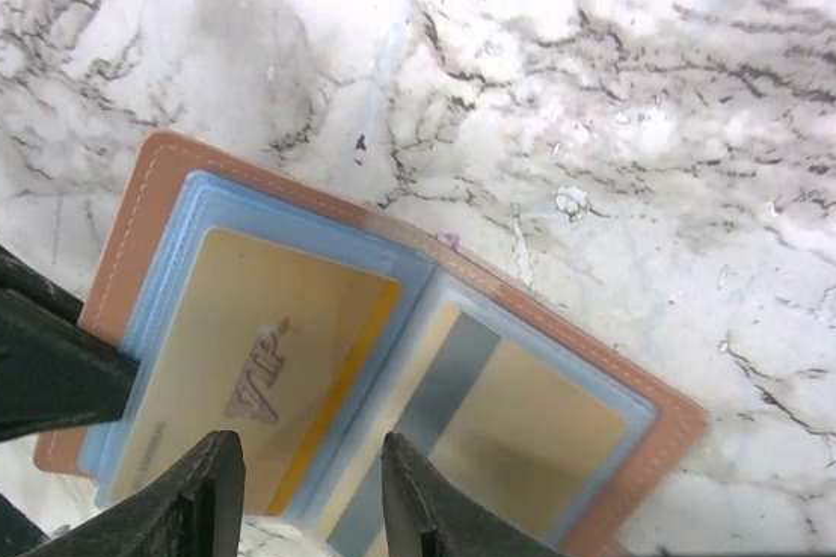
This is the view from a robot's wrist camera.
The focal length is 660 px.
The remaining forward travel before the fingers are even with the gold credit card at (282, 314) is 3.5 cm.
In the gripper's forward direction, the gap from the tips to the wallet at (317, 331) measures 3.7 cm.
The sideways correction needed to align the end effector with the gold credit card at (282, 314) is 0.7 cm left.
